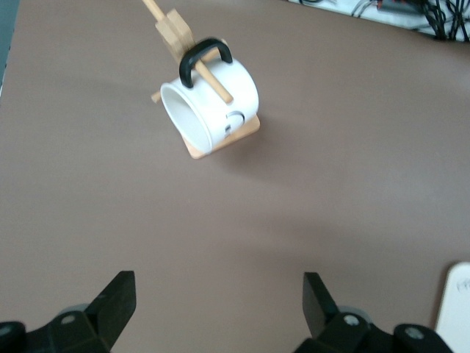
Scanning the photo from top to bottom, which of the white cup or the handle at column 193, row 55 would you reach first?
the handle
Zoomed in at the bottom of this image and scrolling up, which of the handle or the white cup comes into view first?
the white cup
